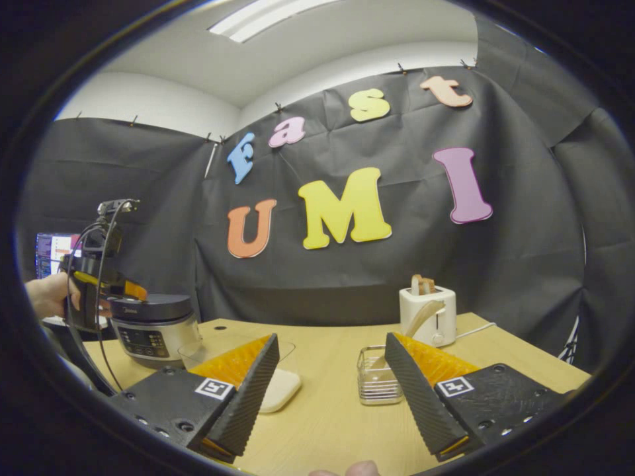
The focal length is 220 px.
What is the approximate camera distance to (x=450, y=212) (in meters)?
0.628

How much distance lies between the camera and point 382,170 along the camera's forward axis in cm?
77.7

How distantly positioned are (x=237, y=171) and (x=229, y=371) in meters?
1.345

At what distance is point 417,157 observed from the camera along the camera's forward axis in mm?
713

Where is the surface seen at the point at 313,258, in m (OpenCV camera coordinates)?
(-0.014, 0.089, 0.859)

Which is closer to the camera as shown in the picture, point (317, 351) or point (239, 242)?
point (317, 351)

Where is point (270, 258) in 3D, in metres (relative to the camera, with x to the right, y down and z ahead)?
(-0.210, 0.102, 0.961)

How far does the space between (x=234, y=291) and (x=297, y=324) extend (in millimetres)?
402

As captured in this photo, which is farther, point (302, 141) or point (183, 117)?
point (183, 117)

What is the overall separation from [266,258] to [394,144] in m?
0.790

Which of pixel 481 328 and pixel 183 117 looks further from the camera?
pixel 183 117

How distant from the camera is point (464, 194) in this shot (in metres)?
0.606

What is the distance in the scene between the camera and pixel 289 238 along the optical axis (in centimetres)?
93.7

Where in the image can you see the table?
(330, 423)

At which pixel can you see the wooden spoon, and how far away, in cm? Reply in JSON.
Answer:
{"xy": [417, 320], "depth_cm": 29.0}

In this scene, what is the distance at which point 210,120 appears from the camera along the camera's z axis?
1.884 metres

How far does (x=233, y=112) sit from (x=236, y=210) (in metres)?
1.992

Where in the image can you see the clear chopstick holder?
[378,383]

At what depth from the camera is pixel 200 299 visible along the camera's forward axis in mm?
1180

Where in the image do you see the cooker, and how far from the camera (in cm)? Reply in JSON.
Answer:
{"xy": [155, 327], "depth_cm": 31.5}

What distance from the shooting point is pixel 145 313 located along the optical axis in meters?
0.313
